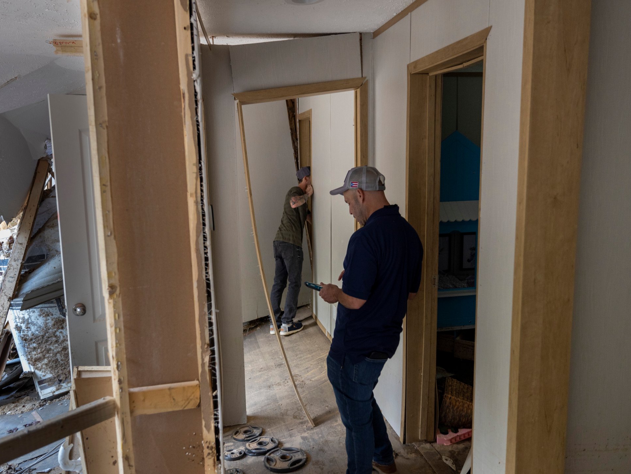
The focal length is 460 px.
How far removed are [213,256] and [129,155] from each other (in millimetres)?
1618

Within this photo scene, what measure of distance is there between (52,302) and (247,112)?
249cm

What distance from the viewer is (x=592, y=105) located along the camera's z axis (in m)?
1.59

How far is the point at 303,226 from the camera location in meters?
4.60

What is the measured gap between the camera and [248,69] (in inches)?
107

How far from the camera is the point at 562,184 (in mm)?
1556

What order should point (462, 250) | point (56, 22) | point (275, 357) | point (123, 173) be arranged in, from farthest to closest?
point (275, 357) > point (462, 250) > point (56, 22) > point (123, 173)

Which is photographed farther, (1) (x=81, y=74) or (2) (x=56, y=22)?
(1) (x=81, y=74)

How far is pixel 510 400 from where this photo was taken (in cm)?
168

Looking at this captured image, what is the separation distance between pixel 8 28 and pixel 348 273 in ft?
6.25

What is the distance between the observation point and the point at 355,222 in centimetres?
325

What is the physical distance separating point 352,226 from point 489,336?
1.84 metres

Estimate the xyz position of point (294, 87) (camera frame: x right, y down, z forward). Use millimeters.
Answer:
(-126, -894, 2773)

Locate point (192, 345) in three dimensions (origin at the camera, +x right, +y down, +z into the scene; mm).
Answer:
(-350, 308, 1310)

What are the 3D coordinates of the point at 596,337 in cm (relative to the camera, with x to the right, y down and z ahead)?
(103, 37, 173)

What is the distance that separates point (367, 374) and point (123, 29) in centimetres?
171

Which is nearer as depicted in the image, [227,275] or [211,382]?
[211,382]

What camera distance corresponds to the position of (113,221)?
1.19 metres

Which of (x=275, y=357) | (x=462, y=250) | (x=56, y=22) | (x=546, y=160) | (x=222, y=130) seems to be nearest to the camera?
(x=546, y=160)

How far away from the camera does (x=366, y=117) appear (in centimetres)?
285

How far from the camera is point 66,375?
3706mm

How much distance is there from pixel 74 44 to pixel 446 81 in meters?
2.47

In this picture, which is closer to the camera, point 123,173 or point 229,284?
point 123,173
